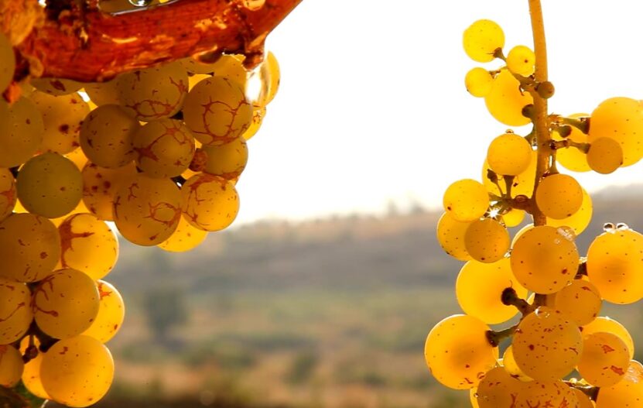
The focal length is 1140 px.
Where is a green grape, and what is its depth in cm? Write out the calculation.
Position in the image: (460, 351)
Endpoints: (456, 314), (463, 389)
Span in pixels = √((463 - 456)² + (389 - 314)²) = 75 px
True span ≈ 1.5 cm
Depth = focal length · true span / span in pixels = 1140 · 1.5 / 75 = 22.8 cm
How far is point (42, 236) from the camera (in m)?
0.221
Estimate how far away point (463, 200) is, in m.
0.234
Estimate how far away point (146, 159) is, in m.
0.223
